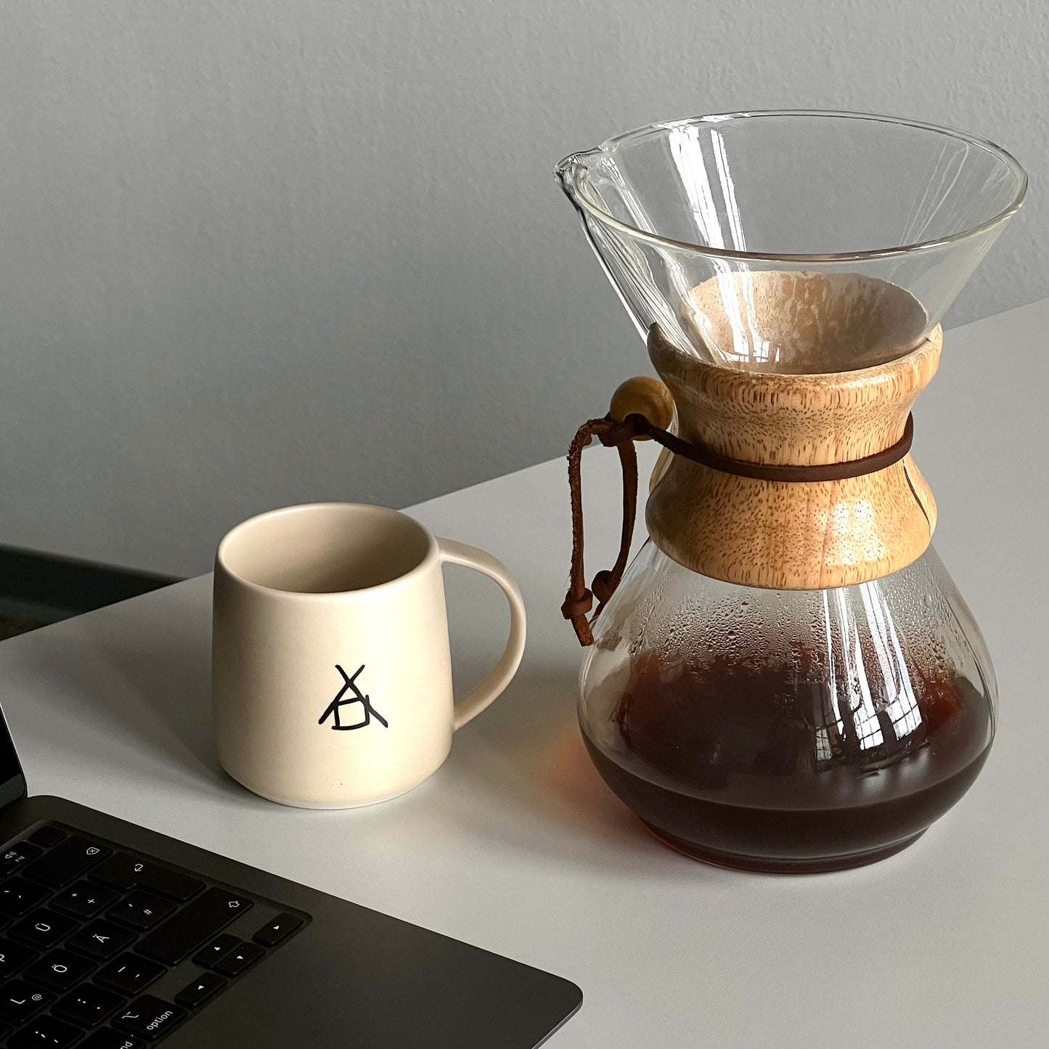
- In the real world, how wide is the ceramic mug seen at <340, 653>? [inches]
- 3.8in.
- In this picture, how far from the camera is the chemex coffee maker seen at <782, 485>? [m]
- 0.606m.
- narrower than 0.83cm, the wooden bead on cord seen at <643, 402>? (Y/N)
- N.
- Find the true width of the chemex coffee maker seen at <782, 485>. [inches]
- 4.2in.
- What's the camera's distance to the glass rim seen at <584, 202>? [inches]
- 23.7in.
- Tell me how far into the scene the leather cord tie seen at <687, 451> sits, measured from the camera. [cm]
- 61.9cm.
